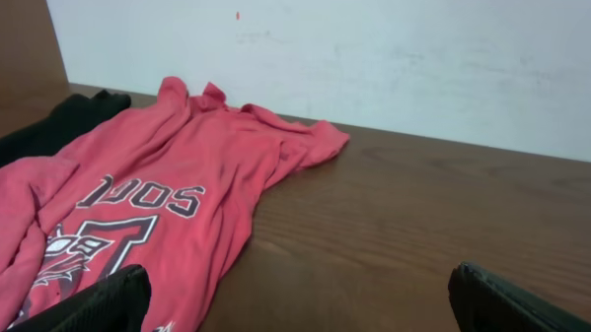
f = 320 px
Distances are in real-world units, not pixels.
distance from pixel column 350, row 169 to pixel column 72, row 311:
424mm
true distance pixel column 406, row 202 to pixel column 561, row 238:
190mm
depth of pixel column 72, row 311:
67mm
